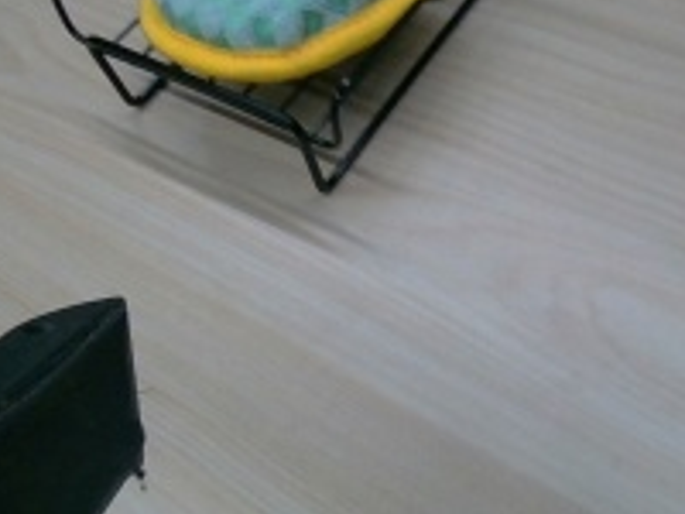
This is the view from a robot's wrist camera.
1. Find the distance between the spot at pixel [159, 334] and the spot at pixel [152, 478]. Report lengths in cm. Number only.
5.4
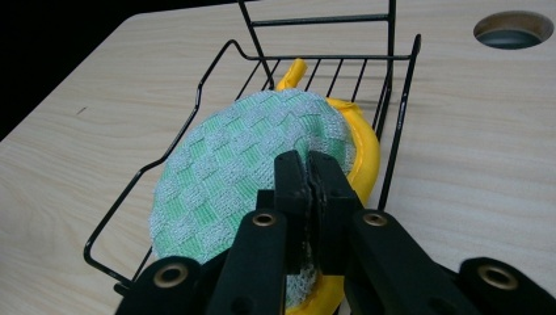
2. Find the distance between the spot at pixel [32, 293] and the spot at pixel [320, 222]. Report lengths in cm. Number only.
26.2
